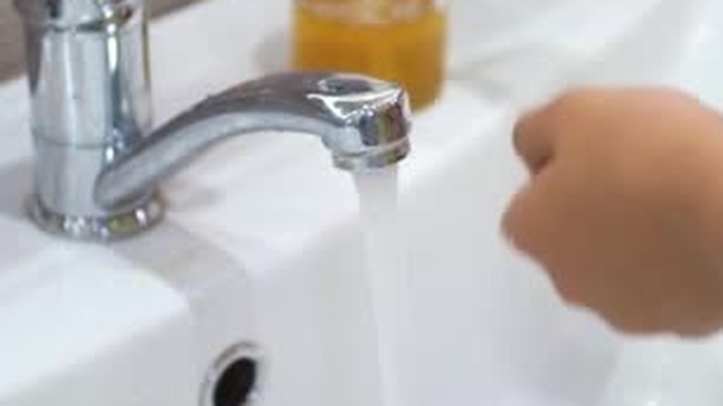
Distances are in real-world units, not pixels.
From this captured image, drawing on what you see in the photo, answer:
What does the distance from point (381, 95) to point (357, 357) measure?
15cm

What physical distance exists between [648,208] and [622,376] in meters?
0.27

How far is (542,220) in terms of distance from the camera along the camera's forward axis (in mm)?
522

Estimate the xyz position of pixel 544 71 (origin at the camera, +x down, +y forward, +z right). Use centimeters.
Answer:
(-5, 69, 7)

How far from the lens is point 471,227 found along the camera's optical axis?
2.16 ft

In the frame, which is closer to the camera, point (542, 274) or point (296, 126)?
point (296, 126)

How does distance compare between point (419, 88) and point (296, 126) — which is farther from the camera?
point (419, 88)

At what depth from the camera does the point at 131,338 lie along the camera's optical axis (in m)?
0.53

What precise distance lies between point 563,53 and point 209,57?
0.14m

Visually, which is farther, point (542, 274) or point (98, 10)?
point (542, 274)

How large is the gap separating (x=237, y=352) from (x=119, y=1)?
0.40 feet

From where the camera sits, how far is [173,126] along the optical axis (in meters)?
0.54

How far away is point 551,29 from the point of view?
2.36ft

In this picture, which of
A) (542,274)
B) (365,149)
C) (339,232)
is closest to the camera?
(365,149)

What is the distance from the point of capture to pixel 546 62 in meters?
0.70

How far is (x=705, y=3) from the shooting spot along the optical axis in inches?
30.8

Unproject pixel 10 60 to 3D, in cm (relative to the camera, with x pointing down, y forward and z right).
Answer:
(-5, 63, -13)

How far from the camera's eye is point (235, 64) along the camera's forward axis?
2.19 feet

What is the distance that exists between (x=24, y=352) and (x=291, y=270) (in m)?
0.10

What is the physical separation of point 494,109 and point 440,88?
2 cm

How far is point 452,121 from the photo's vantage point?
0.65 meters

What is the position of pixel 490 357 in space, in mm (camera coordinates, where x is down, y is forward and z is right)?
(61, 690, 51)

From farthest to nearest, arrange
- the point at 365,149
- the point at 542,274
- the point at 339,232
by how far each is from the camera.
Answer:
the point at 542,274 → the point at 339,232 → the point at 365,149
